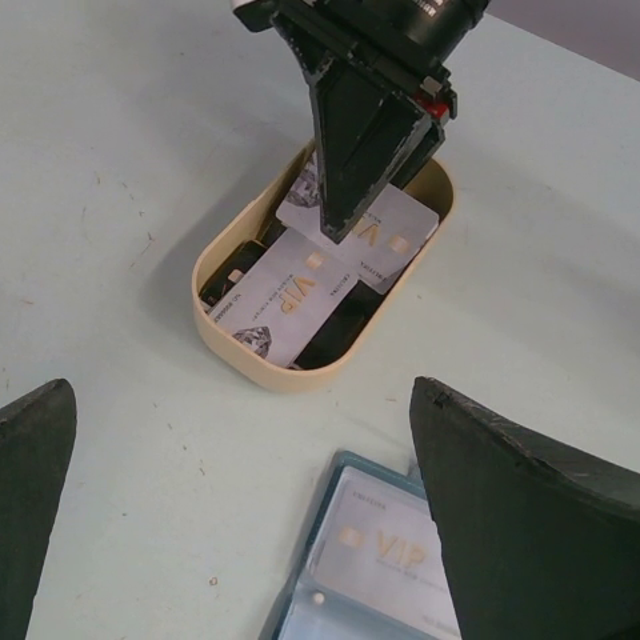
In the photo, the white credit card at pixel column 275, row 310 appears, relative to the smooth beige oval tray at pixel column 431, row 187, more to the left.
For the smooth beige oval tray at pixel column 431, row 187 versus the white credit card in the camera frame, the vertical direction is up.
